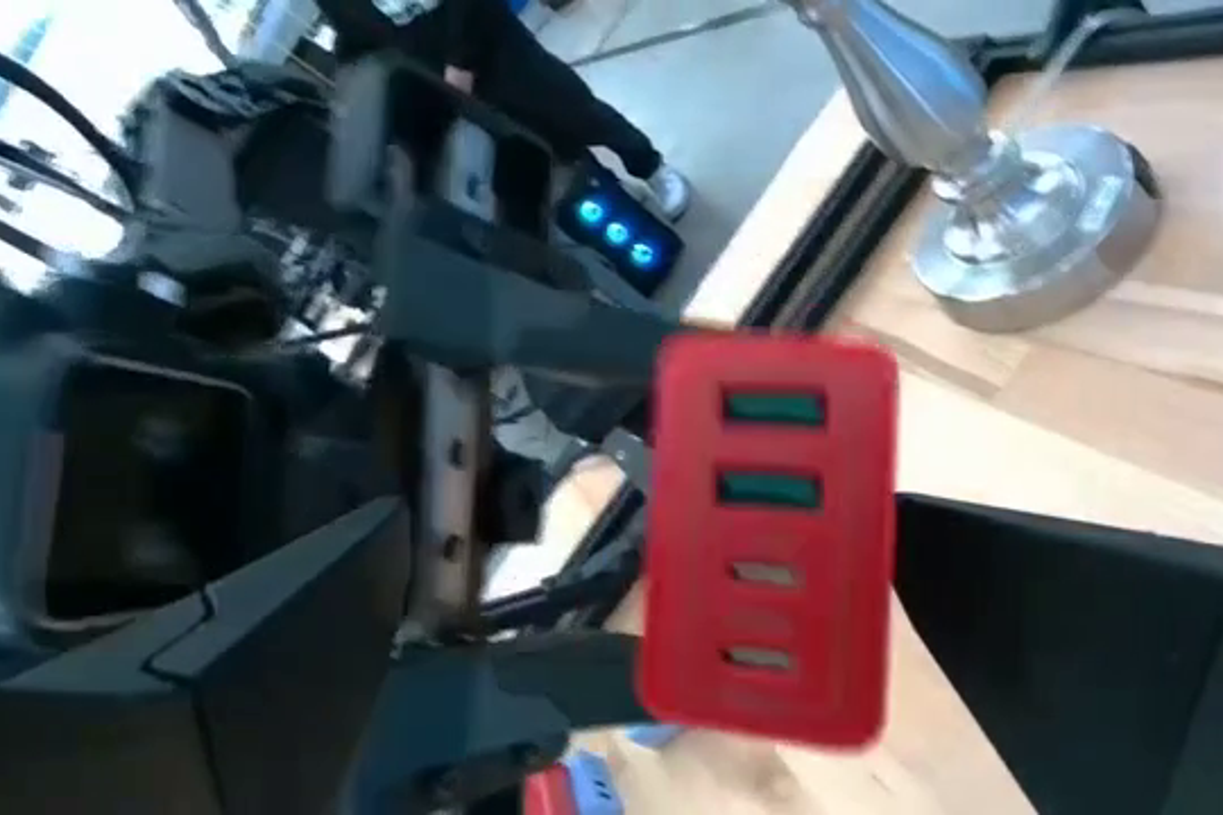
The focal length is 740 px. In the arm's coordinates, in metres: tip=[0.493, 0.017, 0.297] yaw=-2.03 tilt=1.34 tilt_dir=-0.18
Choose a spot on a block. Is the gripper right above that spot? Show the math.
Block: at (773, 533)
Where the gripper would land: below the image
Error right in the image ≈ 0.020 m
Error up in the image ≈ -0.014 m, ignoring height (the point only appears above the landing spot because of the viewpoint)
Image right, in the arm's axes = (cos(yaw), sin(yaw)) = (cos(-2.03), sin(-2.03)) = (-0.443, -0.896)
Image up, in the arm's axes = (-sin(yaw), cos(yaw)) = (0.896, -0.443)
Move = error right × image right + error up × image up = 0.020 × (-0.443, -0.896) + (-0.014) × (0.896, -0.443) = (-0.021, -0.012) m
Goal = tip + move = (0.493, 0.017) + (-0.021, -0.012) = (0.472, 0.005) m
Length of the move = √((-0.021)² + (-0.012)²) = 0.024 m
Lined up (within 0.02 m)? 0.024 ≥ 0.02, so no
